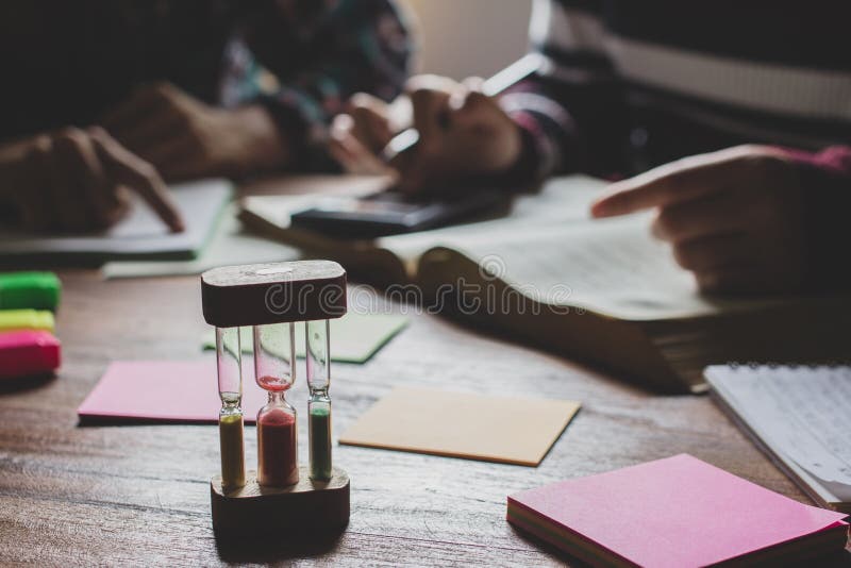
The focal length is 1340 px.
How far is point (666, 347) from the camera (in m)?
0.530
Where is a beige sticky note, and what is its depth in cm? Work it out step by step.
Pixel: (463, 426)
Endpoints: (354, 423), (565, 426)
Apparent size = √((565 - 354)² + (426 - 423)²) = 211 px
Actual size ≈ 7.7 cm
Distance = focal length × actual size / apparent size = 1340 × 7.7 / 211 = 48.9 cm
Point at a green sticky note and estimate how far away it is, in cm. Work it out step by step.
Pixel: (343, 335)
Endpoints: (202, 346), (406, 324)
Apparent size = √((406 - 202)² + (346 - 324)²) = 205 px
Actual size ≈ 8.9 cm
Distance = focal length × actual size / apparent size = 1340 × 8.9 / 205 = 58.2 cm
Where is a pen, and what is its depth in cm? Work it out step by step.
Pixel: (487, 89)
Endpoints: (381, 153), (543, 57)
Apparent size = √((543 - 381)² + (153 - 57)²) = 188 px
Actual size ≈ 13.4 cm
Distance = focal length × actual size / apparent size = 1340 × 13.4 / 188 = 95.5 cm
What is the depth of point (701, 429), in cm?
48.6
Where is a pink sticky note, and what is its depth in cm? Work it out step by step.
Pixel: (164, 394)
Endpoints: (77, 408), (264, 391)
Apparent size = √((264 - 77)² + (408 - 391)²) = 188 px
Actual size ≈ 7.2 cm
Distance = focal length × actual size / apparent size = 1340 × 7.2 / 188 = 51.3 cm
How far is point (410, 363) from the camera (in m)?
0.553
